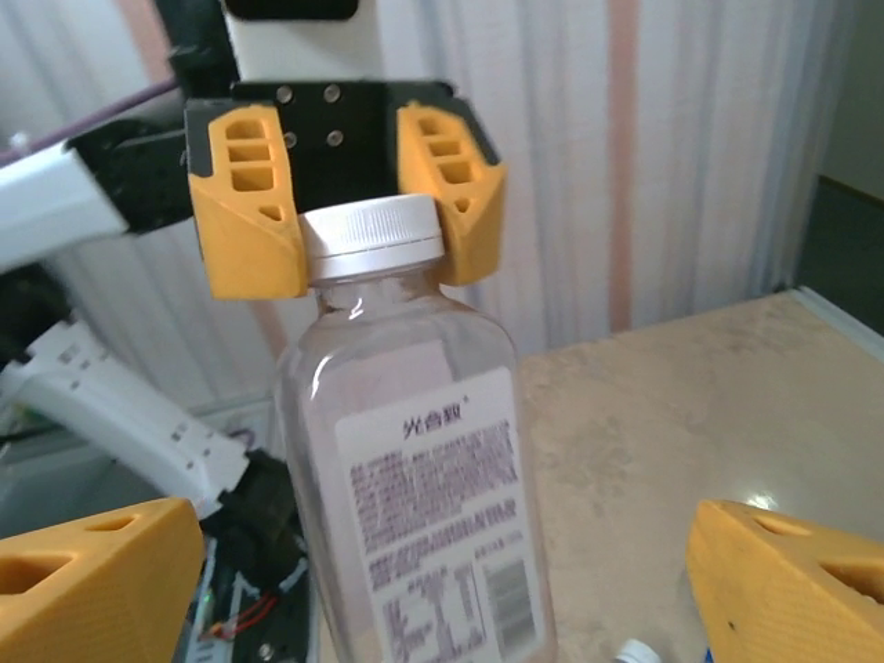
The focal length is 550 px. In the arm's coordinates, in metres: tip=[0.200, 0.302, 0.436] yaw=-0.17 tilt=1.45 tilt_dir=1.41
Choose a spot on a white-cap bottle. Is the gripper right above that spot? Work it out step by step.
White-cap bottle: pixel (397, 394)
Where the gripper would land: below the picture
Gap right in the picture ≈ -0.013 m
Gap up in the picture ≈ 0.048 m
Picture right, in the arm's axes = (cos(yaw), sin(yaw)) = (cos(-0.17), sin(-0.17)) = (0.986, -0.169)
Picture up, in the arm's axes = (-sin(yaw), cos(yaw)) = (0.169, 0.986)
Move = gap right · picture right + gap up · picture up = -0.013 · (0.986, -0.169) + 0.048 · (0.169, 0.986) = (-0.005, 0.050) m
New position = tip + move = (0.200, 0.302) + (-0.005, 0.050) = (0.195, 0.352) m
Distance to move = √((-0.005)² + 0.050²) = 0.050 m
Lined up (within 0.02 m)? 0.050 ≥ 0.02, so no
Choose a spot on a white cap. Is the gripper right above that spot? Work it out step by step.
White cap: pixel (373, 235)
Where the gripper would land: below the picture
Gap right in the picture ≈ -0.014 m
Gap up in the picture ≈ 0.068 m
Picture right, in the arm's axes = (cos(yaw), sin(yaw)) = (cos(-0.17), sin(-0.17)) = (0.986, -0.169)
Picture up, in the arm's axes = (-sin(yaw), cos(yaw)) = (0.169, 0.986)
Move = gap right · picture right + gap up · picture up = -0.014 · (0.986, -0.169) + 0.068 · (0.169, 0.986) = (-0.002, 0.069) m
New position = tip + move = (0.200, 0.302) + (-0.002, 0.069) = (0.198, 0.371) m
Distance to move = √((-0.002)² + 0.069²) = 0.069 m
Lined up (within 0.02 m)? 0.069 ≥ 0.02, so no
